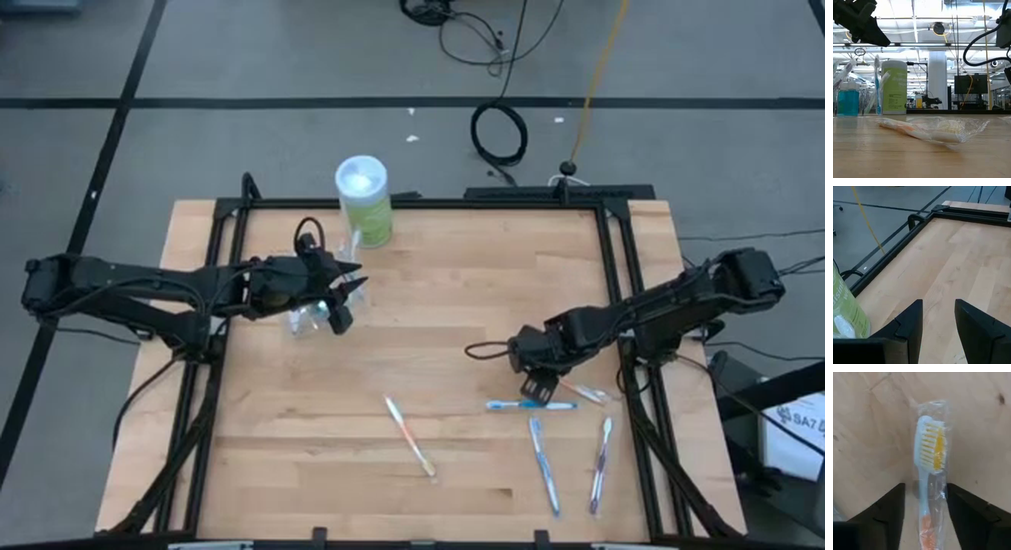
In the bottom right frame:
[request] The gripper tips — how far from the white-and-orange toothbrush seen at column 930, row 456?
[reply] 29 millimeters in a straight line.
